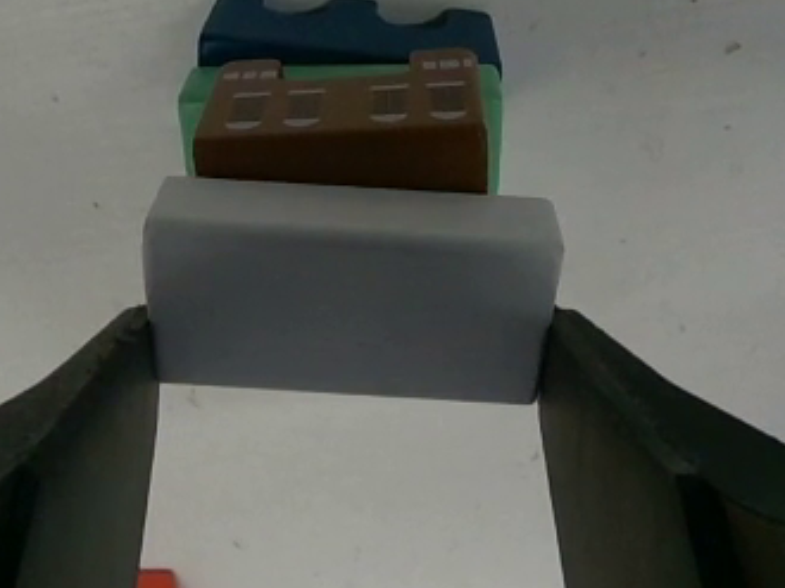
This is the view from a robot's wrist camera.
Measuring horizontal pixel position from the image's left edge, is the brown windowed block at (386, 129) farther from that edge than the green block at (196, 91)?
A: no
B: yes
Answer: B
Tapping the blue notched block at (343, 32) on its left side as the camera sees it: will that move the blue notched block at (343, 32) away from the green block at (196, 91)?
A: yes
B: no
Answer: A
